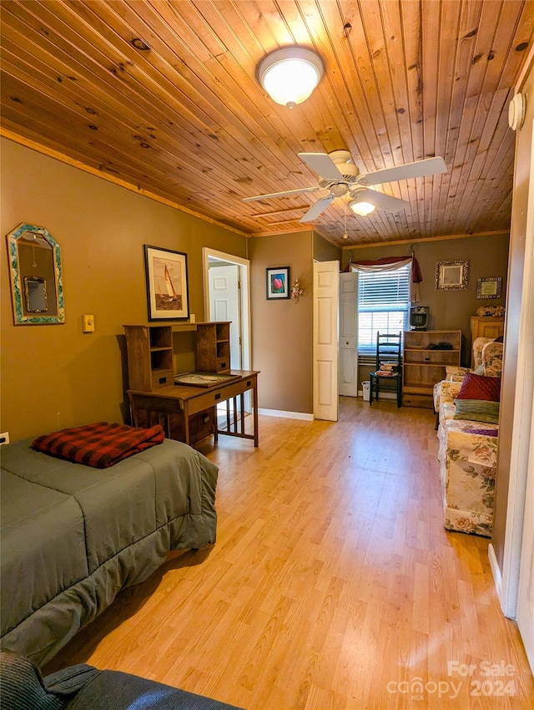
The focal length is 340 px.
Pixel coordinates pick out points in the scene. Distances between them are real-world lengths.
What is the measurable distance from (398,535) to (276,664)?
1.11 metres

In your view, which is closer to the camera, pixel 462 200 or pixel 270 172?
pixel 270 172

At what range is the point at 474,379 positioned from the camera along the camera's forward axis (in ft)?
9.45

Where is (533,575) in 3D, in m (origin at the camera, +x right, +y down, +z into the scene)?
(1.04, 0.86, 1.30)

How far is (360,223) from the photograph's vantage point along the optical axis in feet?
13.6

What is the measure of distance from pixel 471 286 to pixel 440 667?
4.85m

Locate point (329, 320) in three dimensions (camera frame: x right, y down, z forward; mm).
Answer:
(803, -442, 4273)

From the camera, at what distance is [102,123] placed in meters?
1.91

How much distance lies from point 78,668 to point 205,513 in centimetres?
112

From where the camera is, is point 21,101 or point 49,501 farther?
point 21,101

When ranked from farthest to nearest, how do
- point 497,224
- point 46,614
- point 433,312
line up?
point 433,312
point 497,224
point 46,614

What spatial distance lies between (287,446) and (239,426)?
829 mm

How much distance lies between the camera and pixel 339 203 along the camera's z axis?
3.28 metres

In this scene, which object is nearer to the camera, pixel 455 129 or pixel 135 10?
pixel 135 10

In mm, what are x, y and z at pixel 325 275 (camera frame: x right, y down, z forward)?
(746, -1011, 4250)

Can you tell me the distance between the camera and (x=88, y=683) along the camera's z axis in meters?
0.81

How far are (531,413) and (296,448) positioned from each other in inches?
94.6

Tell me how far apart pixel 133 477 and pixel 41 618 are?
57 cm

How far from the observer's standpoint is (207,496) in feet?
6.58

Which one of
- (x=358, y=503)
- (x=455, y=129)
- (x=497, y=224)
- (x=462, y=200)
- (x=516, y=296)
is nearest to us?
(x=516, y=296)

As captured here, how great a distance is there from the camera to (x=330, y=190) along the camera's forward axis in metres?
2.34

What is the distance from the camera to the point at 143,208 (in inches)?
112

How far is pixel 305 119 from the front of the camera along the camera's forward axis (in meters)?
1.89
